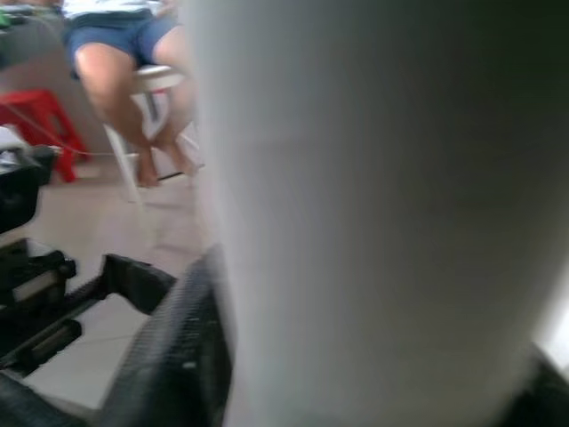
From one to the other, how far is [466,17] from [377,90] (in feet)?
0.037

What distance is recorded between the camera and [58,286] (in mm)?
193

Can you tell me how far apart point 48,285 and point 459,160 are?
0.210 m

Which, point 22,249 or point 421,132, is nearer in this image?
point 421,132

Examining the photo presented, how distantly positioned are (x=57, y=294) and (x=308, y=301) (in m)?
0.190

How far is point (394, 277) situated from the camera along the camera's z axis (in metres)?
0.050

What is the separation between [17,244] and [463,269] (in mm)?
202

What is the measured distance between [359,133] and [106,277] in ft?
0.714

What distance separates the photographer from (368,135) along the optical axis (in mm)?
44

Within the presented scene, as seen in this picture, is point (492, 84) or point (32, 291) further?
point (32, 291)

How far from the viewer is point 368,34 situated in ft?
0.130

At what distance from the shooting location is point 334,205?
1.85 inches

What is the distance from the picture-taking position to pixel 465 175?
0.144ft

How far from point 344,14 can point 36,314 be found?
21.5 cm

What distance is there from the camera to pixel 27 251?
180 millimetres

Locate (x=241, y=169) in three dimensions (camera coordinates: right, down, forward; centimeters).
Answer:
(-0.6, -0.6, 5.1)

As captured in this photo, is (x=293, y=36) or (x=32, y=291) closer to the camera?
(x=293, y=36)

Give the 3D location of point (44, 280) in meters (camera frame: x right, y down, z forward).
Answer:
(-0.124, 0.036, 0.187)

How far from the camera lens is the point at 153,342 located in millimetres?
63

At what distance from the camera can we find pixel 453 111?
41 millimetres

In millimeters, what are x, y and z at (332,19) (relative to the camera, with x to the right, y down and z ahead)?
(5, -21, 40)
